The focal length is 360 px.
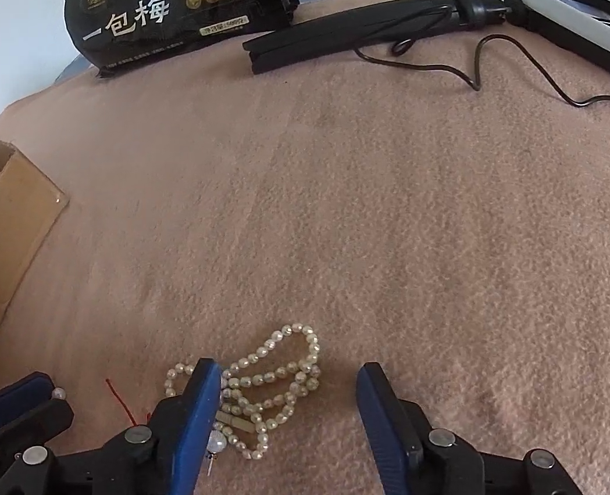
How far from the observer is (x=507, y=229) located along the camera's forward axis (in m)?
0.137

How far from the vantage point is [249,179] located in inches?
7.39

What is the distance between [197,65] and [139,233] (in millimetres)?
182

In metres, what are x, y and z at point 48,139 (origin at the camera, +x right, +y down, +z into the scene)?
(-0.281, -0.127, 0.311)

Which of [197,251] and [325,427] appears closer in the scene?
[325,427]

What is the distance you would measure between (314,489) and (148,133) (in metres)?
0.253

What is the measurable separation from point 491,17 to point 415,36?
0.242 feet

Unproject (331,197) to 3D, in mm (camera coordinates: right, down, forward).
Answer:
(13, -24, 168)

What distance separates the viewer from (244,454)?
116mm

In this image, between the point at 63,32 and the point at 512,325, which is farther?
the point at 63,32

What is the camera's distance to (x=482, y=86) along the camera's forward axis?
0.186 meters

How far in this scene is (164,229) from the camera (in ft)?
0.608

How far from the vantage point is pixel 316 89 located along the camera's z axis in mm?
216

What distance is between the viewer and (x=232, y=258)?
0.536 feet

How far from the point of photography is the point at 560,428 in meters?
0.092

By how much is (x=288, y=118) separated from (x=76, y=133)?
0.767ft

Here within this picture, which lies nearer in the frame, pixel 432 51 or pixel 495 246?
pixel 495 246

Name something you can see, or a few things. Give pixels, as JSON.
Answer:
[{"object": "heaped white pearl necklace", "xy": [274, 387]}]
